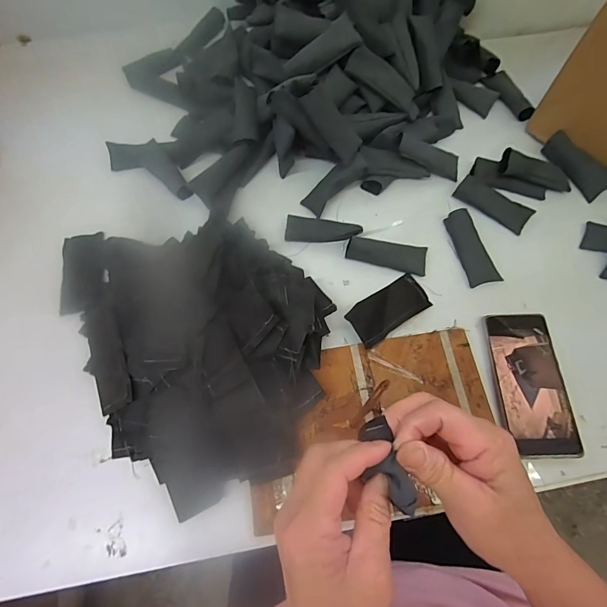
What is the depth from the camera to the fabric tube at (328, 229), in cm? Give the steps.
Edge pixels: (286, 223), (362, 232)
Real span across the view ~ 10.5 cm
Span in pixels = sqrt((362 - 286)**2 + (232 - 223)**2) = 77 px
Focal length ~ 360 px
Depth = focal length * real span / span in pixels = 360 * 10.5 / 77 = 49.1 cm
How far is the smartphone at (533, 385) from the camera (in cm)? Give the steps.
Edge pixels: (509, 314), (550, 457)
Real span across the view ~ 17.0 cm
Span in pixels = sqrt((550 - 509)**2 + (457 - 314)**2) = 149 px
Depth = focal length * real span / span in pixels = 360 * 17.0 / 149 = 41.1 cm
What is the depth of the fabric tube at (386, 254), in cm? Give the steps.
Edge pixels: (346, 249), (426, 262)
Real span across the view ~ 10.6 cm
Span in pixels = sqrt((426 - 346)**2 + (262 - 249)**2) = 81 px
Depth = focal length * real span / span in pixels = 360 * 10.6 / 81 = 47.1 cm
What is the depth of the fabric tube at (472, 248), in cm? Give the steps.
Edge pixels: (450, 212), (487, 283)
Real span across the view ~ 10.5 cm
Span in pixels = sqrt((487 - 450)**2 + (283 - 212)**2) = 80 px
Depth = focal length * real span / span in pixels = 360 * 10.5 / 80 = 47.2 cm
